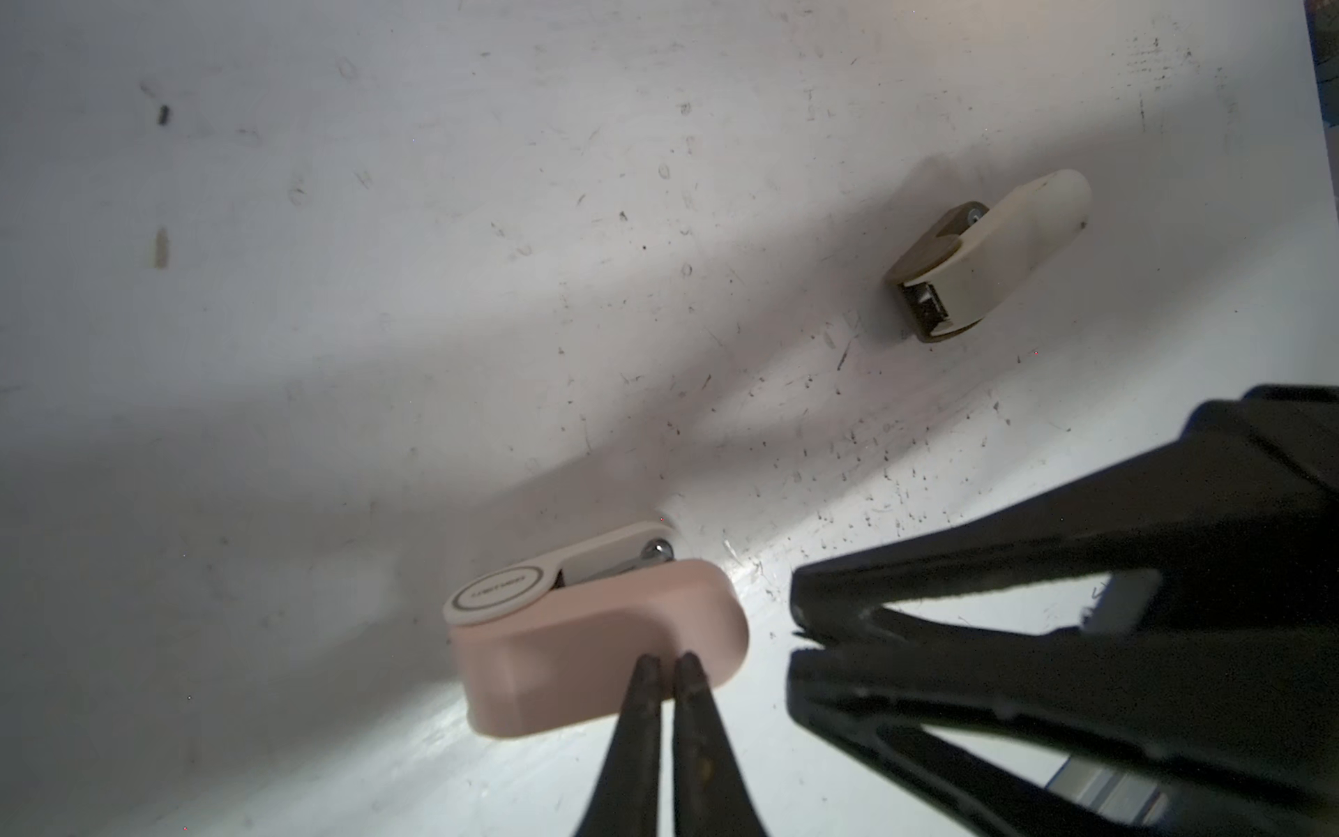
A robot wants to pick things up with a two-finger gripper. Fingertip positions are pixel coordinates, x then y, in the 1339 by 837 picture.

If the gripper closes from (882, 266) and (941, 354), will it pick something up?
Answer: Yes

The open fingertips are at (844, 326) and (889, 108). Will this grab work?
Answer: No

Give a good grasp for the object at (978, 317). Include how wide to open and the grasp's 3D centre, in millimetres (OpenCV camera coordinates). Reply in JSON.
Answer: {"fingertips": [[909, 362], [994, 182]], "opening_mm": 84, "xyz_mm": [110, -50, 180]}

